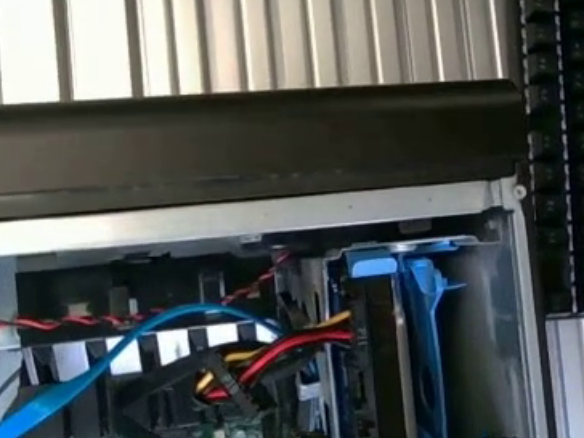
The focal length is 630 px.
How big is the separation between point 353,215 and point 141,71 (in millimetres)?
220

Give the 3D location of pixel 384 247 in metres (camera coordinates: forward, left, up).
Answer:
(0.225, -0.033, -0.010)

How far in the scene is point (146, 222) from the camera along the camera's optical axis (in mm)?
203

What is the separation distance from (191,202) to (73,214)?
0.119 ft

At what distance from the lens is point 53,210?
0.200 metres

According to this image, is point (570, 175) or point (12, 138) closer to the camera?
point (12, 138)

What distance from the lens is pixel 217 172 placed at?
205 millimetres

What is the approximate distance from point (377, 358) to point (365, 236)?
0.045 m

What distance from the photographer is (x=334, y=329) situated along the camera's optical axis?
8.39 inches

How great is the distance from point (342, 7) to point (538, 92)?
131mm

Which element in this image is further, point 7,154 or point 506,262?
point 506,262

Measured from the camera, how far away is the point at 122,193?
20.3 cm

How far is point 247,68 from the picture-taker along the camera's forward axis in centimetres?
38.3

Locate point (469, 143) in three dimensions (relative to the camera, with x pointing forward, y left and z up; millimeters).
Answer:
(214, -61, 26)

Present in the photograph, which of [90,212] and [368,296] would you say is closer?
[90,212]

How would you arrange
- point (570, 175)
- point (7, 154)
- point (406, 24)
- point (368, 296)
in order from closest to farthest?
point (7, 154)
point (368, 296)
point (570, 175)
point (406, 24)

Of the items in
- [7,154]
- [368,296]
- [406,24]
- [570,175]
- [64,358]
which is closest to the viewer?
[7,154]

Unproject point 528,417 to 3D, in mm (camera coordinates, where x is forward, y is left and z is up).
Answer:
(221, -86, -72)

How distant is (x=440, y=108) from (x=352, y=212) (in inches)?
1.89

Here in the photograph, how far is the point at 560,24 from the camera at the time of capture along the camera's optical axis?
0.374 metres

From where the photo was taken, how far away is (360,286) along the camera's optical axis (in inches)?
8.89

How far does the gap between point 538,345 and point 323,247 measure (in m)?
0.087

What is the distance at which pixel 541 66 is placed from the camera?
14.22 inches
